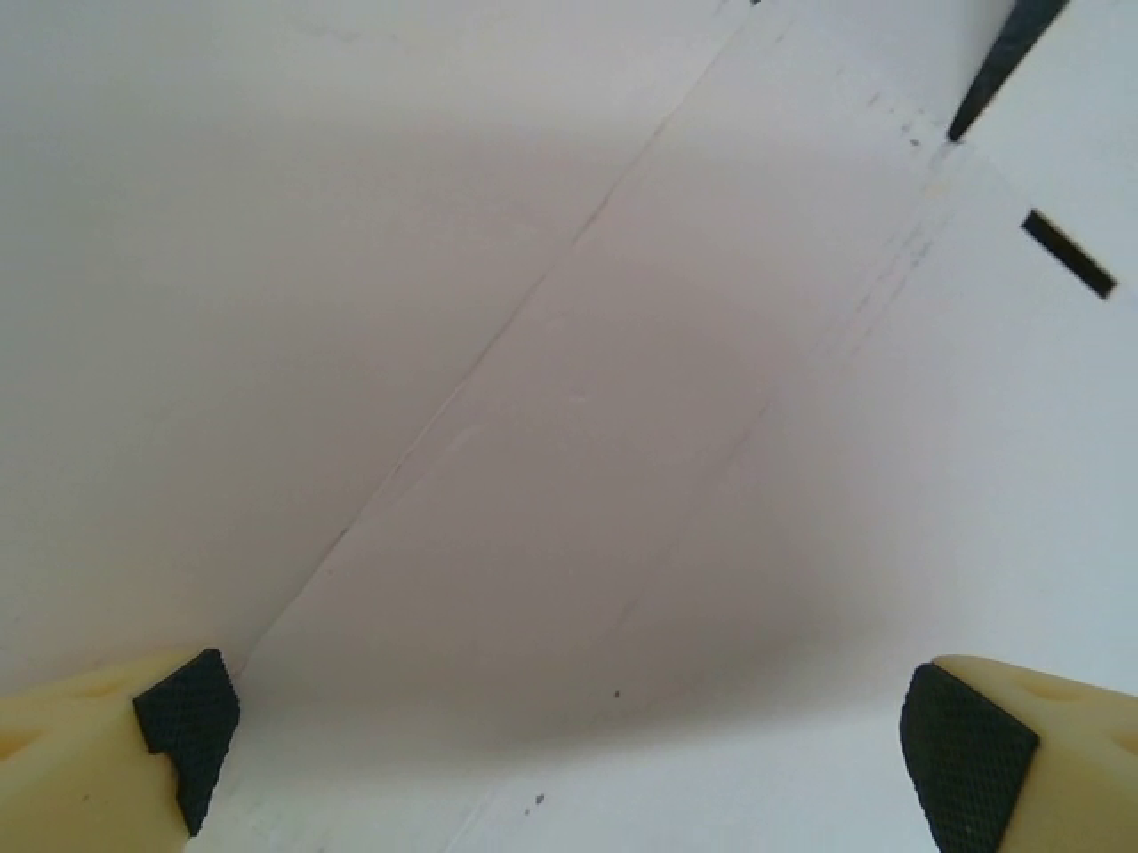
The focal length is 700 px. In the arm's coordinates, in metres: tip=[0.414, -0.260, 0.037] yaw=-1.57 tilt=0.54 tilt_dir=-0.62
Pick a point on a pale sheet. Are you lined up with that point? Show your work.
Pale sheet: pixel (569, 393)
Spot straight below the gripper: (524, 635)
Error right in the picture ≈ 0.008 m
Error up in the picture ≈ 0.040 m
Picture right, in the arm's axes = (cos(yaw), sin(yaw)) = (cos(-1.57), sin(-1.57)) = (0.001, -1.000)
Picture up, in the arm's axes = (-sin(yaw), cos(yaw)) = (1.000, 0.001)
Move = error right * picture right + error up * picture up = 0.008 * (0.001, -1.000) + 0.040 * (1.000, 0.001) = (0.040, -0.008) m
Goal = tip + move = (0.414, -0.260) + (0.040, -0.008) = (0.454, -0.268) m
Length of the move = sqrt(0.040^2 + (-0.008)^2) = 0.041 m
Lined up (within 0.02 m)? 0.041 >= 0.02, so no
